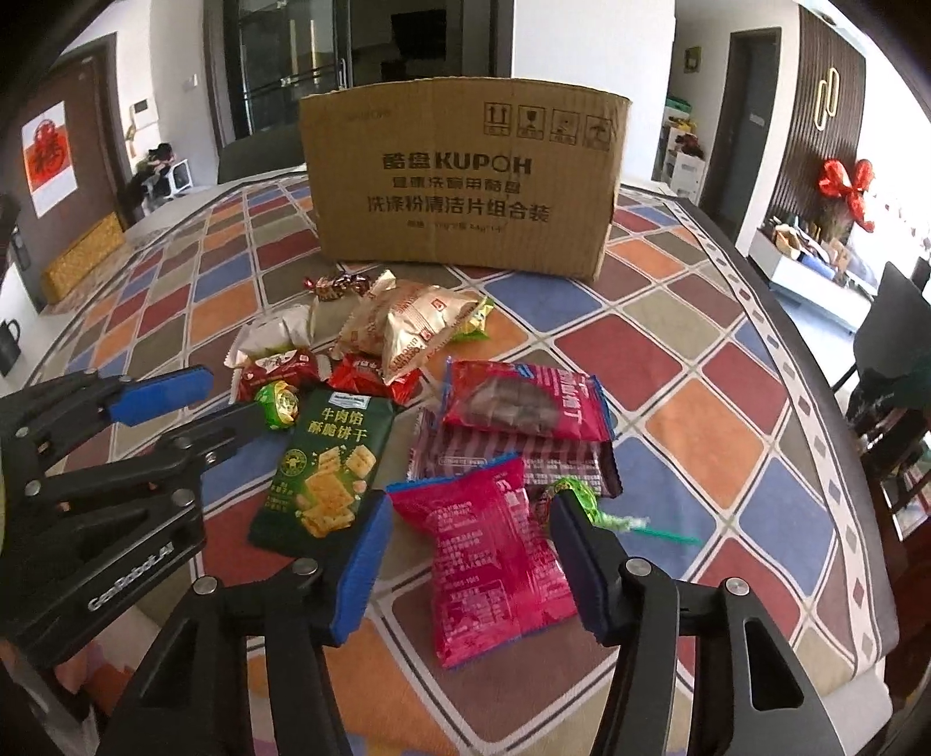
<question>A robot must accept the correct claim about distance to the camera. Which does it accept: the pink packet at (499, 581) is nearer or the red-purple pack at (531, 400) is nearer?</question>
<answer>the pink packet is nearer</answer>
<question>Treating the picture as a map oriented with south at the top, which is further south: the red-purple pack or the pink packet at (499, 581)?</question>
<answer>the red-purple pack</answer>
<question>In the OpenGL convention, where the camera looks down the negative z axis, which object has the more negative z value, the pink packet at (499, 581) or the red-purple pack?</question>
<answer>the red-purple pack</answer>
